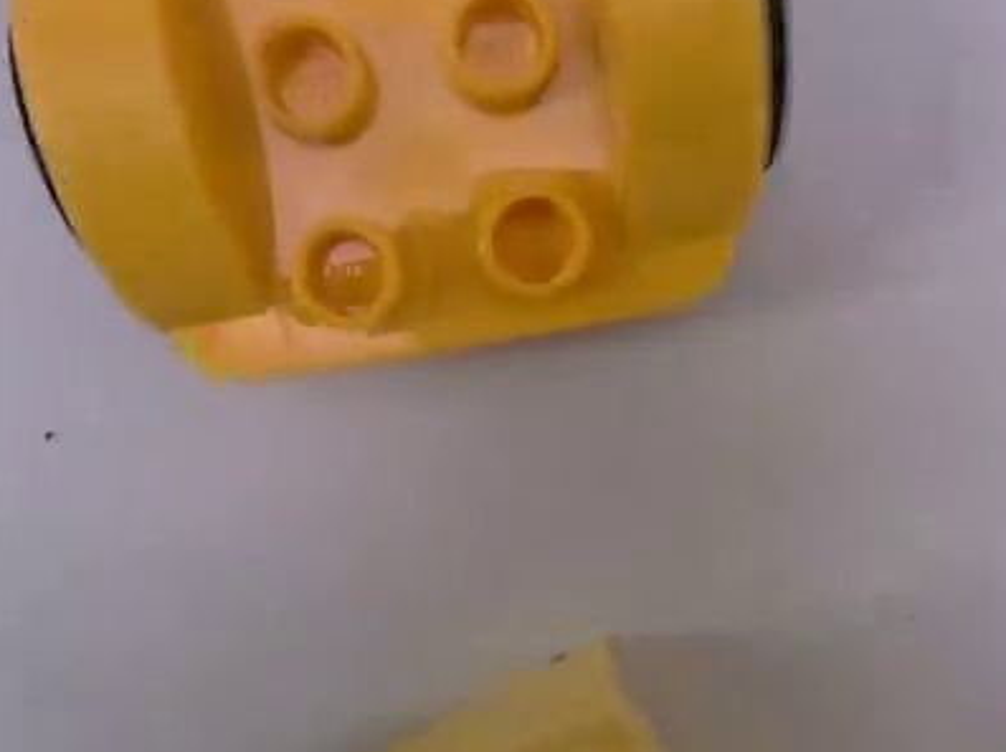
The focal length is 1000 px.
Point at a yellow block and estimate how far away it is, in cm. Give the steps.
Location: (343, 130)
Opposite edges: (39, 139), (769, 139)
Size in the image = 769 − 39 = 730 px
True size ≈ 5.6 cm
Depth = focal length × true size / size in the image = 1000 × 5.6 / 730 = 7.7 cm
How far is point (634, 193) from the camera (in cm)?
8.1
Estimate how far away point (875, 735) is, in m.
0.12
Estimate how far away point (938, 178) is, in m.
0.10
